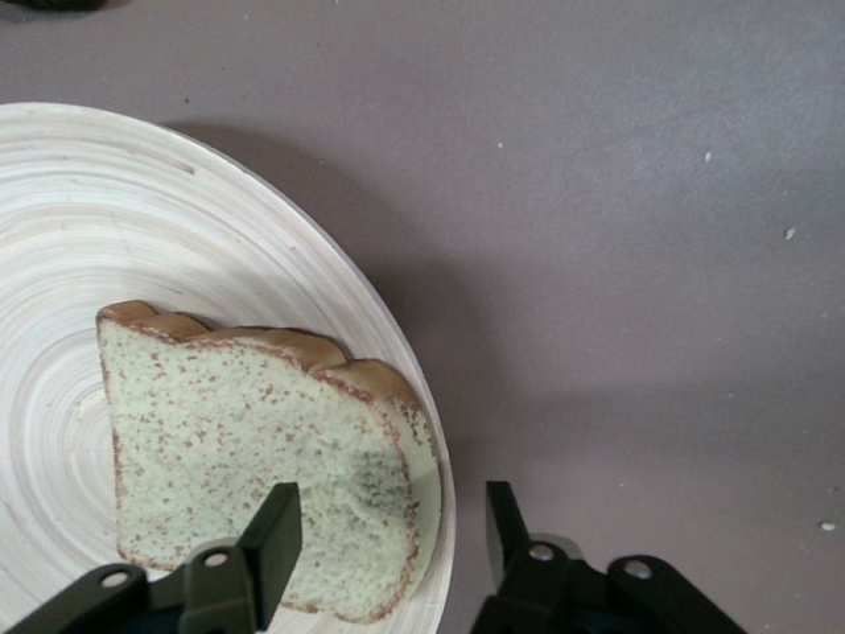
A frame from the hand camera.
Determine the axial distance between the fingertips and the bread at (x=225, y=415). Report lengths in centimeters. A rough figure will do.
3
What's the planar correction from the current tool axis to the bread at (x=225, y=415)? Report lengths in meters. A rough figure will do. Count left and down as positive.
[0.06, -0.02]
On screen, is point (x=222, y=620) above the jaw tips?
no
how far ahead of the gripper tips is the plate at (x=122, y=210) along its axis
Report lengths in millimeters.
42
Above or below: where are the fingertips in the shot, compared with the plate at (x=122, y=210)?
below
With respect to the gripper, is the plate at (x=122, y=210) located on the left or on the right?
left
